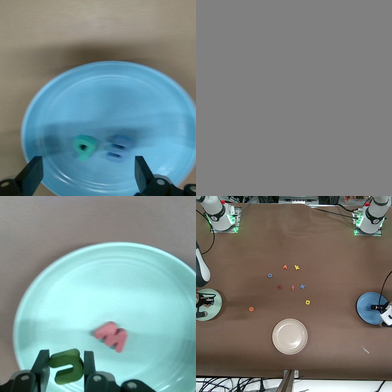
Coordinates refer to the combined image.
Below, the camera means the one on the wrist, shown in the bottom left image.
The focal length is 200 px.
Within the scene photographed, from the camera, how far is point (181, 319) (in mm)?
217

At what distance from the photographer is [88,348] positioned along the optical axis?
226 mm

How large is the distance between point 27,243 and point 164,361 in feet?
0.634

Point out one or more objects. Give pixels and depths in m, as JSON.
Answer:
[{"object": "green plate", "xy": [132, 288], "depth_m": 0.208}]

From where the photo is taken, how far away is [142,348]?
0.229m

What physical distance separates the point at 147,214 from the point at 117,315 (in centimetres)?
10.3

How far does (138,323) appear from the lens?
220 mm

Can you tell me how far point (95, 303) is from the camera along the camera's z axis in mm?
211

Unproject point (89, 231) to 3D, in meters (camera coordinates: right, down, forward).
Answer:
(-0.008, -0.060, 0.194)

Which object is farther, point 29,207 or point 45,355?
point 29,207

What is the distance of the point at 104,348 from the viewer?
228mm

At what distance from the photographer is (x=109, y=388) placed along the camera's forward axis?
115 millimetres

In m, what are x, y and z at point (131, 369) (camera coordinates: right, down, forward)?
(0.038, 0.085, 0.237)

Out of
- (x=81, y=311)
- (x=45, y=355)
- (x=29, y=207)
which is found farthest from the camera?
(x=81, y=311)

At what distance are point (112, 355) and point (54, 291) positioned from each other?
0.321 feet

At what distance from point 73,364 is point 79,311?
7.2 centimetres

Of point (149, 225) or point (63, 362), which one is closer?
point (63, 362)

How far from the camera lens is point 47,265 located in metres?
0.202
